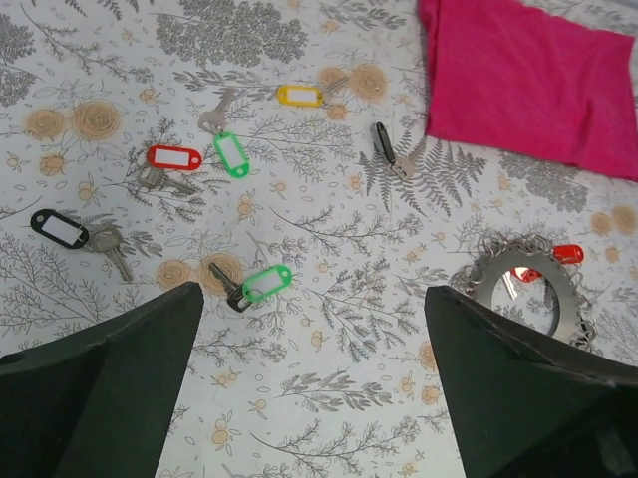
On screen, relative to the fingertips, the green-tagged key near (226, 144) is higher.
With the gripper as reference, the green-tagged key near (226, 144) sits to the left.
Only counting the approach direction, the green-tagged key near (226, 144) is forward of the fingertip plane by 9.2 inches.
